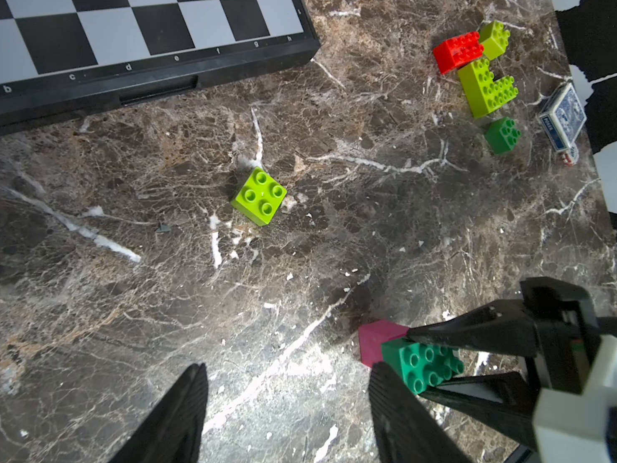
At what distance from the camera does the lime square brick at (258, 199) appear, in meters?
0.217 meters
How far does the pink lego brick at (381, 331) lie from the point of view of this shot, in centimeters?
24.3 centimeters
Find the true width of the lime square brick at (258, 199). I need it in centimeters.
3.1 centimeters
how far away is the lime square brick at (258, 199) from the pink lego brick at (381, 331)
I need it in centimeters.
15.0 centimeters
